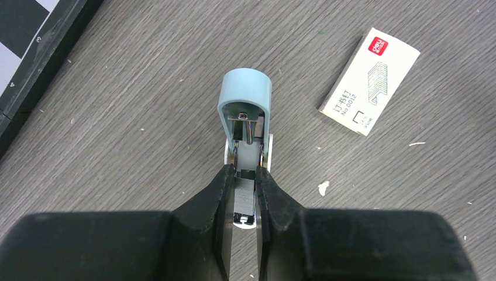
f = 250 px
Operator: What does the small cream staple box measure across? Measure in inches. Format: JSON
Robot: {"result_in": 1.2}
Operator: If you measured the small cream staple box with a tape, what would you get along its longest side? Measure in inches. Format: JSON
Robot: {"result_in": 2.1}
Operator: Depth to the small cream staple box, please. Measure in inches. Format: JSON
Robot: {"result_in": 5.5}
